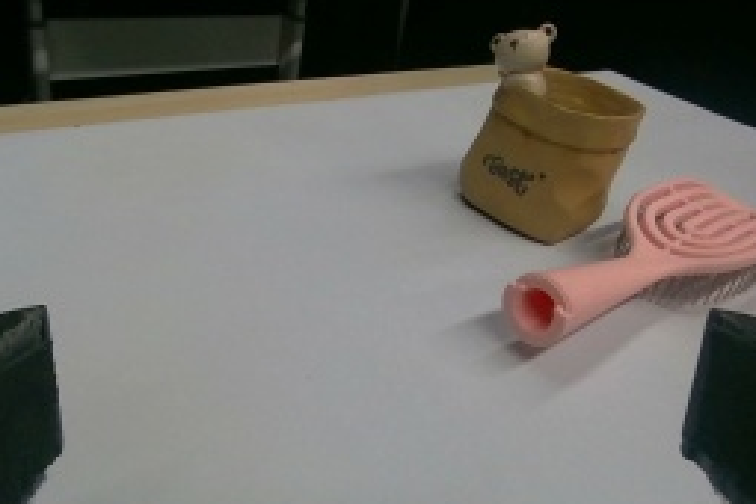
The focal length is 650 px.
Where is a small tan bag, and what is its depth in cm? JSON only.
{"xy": [552, 152], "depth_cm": 33.5}
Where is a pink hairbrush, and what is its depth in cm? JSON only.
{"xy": [656, 256], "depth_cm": 31.6}
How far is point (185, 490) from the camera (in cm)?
19.8
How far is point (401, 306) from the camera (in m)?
0.295
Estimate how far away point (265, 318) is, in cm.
27.3
